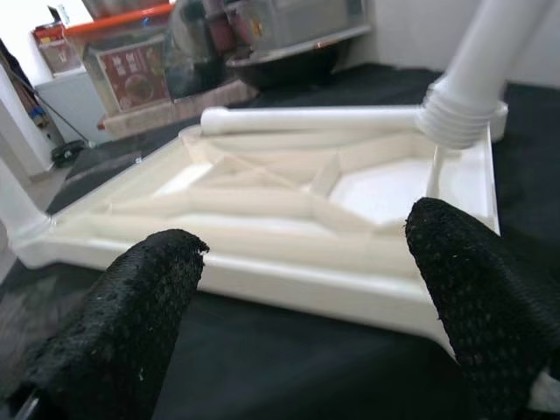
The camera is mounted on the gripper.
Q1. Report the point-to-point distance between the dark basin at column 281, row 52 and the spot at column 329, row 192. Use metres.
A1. 0.591

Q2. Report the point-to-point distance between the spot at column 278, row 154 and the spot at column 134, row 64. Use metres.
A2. 0.810

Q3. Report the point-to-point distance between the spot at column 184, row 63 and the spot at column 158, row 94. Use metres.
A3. 0.123

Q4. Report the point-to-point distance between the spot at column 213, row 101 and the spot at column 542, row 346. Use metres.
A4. 1.165

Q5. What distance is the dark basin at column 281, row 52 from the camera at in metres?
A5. 0.849

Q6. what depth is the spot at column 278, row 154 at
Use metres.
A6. 0.480

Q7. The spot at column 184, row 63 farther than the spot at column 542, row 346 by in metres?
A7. 1.032

